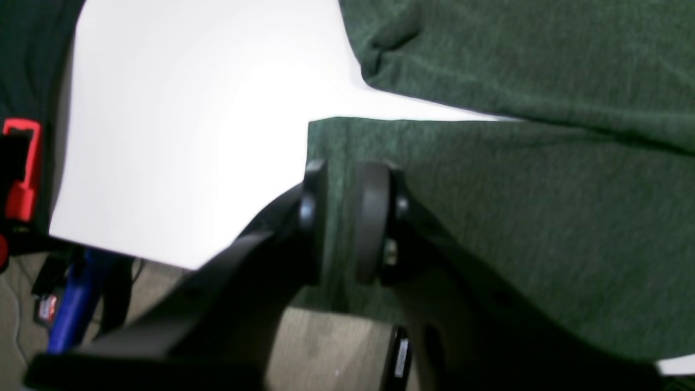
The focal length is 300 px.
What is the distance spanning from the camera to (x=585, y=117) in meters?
0.153

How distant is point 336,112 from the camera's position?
6.35 inches

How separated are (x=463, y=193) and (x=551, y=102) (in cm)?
6.7

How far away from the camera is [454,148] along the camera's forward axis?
0.158 m

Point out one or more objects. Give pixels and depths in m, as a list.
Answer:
- red clamp (24,199): 0.154 m

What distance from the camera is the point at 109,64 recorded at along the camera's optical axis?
0.166m

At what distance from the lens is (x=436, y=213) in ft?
0.515

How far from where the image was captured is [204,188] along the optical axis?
160 mm

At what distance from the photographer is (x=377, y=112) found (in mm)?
161

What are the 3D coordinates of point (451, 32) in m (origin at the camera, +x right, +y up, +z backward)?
(0.054, 0.092, -0.163)

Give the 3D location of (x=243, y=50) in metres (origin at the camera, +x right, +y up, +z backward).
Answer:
(-0.062, 0.083, -0.165)

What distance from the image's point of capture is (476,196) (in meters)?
0.157

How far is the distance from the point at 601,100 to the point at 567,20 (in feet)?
0.159

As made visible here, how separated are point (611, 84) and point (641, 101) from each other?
0.018 m

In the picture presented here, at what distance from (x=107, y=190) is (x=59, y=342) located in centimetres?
12.5
